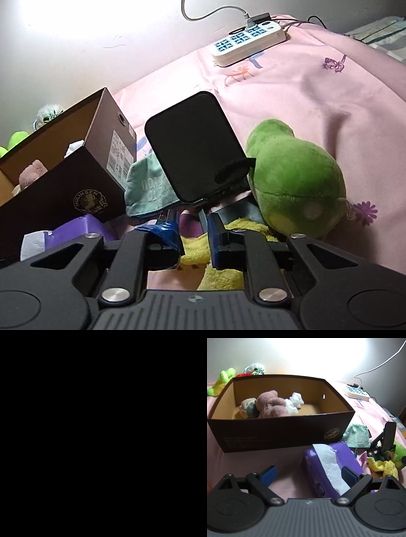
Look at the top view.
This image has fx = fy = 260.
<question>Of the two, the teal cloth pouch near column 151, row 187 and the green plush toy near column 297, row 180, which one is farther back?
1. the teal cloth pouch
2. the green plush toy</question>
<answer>1</answer>
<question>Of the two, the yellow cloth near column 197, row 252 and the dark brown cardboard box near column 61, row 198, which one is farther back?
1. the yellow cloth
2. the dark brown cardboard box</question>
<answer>2</answer>
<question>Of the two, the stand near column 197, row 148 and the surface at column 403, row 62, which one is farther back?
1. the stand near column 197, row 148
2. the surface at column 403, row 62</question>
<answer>2</answer>
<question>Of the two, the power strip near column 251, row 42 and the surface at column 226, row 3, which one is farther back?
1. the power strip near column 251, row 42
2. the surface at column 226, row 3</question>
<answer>2</answer>
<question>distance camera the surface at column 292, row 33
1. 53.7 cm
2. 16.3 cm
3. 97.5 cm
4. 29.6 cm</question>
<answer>1</answer>
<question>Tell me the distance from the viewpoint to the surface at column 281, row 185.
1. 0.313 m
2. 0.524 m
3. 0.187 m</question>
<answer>3</answer>
